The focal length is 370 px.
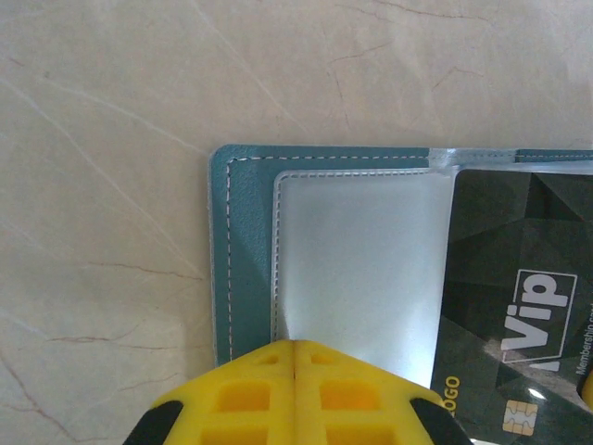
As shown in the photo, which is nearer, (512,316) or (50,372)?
(50,372)

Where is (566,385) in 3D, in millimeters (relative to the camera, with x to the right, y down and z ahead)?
(78, 45, 102)

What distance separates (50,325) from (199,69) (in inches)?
2.45

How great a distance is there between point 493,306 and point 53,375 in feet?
0.37

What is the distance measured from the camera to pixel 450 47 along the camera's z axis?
0.11 m

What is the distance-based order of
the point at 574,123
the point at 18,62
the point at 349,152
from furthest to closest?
1. the point at 574,123
2. the point at 349,152
3. the point at 18,62

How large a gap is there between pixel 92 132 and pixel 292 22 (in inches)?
2.02

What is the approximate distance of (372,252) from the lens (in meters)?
0.10

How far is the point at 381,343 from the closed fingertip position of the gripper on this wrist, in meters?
0.03

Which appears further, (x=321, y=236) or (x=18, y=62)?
(x=321, y=236)

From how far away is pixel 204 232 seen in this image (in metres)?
0.08

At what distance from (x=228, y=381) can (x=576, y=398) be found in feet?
0.33

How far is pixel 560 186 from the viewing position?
94mm

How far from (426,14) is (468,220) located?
5.9cm

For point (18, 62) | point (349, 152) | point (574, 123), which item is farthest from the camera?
point (574, 123)

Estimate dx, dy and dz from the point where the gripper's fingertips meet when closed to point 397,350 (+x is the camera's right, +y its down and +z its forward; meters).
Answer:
(0.031, 0.002, 0.015)

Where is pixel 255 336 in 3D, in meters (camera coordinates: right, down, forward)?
(-0.009, 0.028, 0.090)

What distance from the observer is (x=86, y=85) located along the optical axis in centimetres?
7.0

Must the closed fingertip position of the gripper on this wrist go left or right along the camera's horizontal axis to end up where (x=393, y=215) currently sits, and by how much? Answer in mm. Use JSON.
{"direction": "right", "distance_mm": 27}

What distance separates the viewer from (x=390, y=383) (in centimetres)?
6.8

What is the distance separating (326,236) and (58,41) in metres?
0.07

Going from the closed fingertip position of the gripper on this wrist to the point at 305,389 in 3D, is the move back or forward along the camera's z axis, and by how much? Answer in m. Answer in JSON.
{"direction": "back", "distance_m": 0.027}

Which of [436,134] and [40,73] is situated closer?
[40,73]

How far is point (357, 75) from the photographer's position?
9.5 cm

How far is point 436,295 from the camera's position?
0.11 metres

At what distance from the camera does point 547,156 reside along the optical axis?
0.12 metres

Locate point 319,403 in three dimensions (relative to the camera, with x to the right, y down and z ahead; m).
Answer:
(0.005, 0.031, 0.062)
